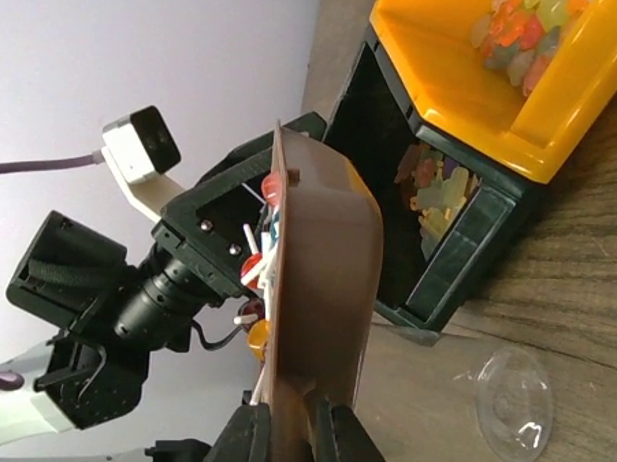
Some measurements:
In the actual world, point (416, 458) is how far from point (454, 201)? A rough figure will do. ~17 cm
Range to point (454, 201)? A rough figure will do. Looks like 36 cm.
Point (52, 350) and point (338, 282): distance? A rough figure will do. It's about 37 cm.
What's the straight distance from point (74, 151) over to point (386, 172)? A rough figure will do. That's roughly 54 cm.
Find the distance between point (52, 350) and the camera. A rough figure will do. Roughly 41 cm.
